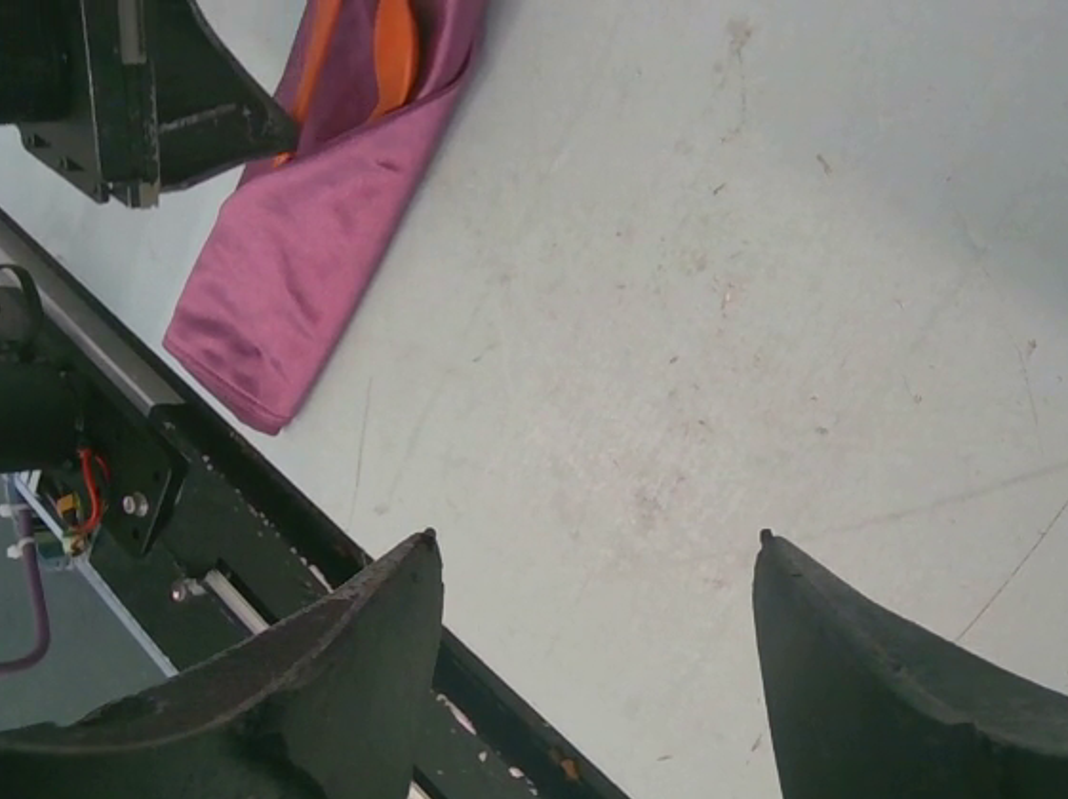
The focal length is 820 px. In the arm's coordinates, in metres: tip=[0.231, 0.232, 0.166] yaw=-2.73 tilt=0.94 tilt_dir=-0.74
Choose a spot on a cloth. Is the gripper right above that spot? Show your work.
Cloth: pixel (309, 217)
Going straight down, the gripper lands at: (818, 481)
Gap right in the image ≈ -0.215 m
Gap up in the image ≈ 0.109 m
Image right, in the arm's axes = (cos(yaw), sin(yaw)) = (cos(-2.73), sin(-2.73)) = (-0.916, -0.400)
Image up, in the arm's axes = (-sin(yaw), cos(yaw)) = (0.400, -0.916)
Move = gap right × image right + gap up × image up = -0.215 × (-0.916, -0.400) + 0.109 × (0.400, -0.916) = (0.241, -0.014) m
Goal = tip + move = (0.231, 0.232) + (0.241, -0.014) = (0.472, 0.218) m
Length of the move = √(0.241² + (-0.014)²) = 0.241 m
Lined up (within 0.02 m)? 0.241 ≥ 0.02, so no
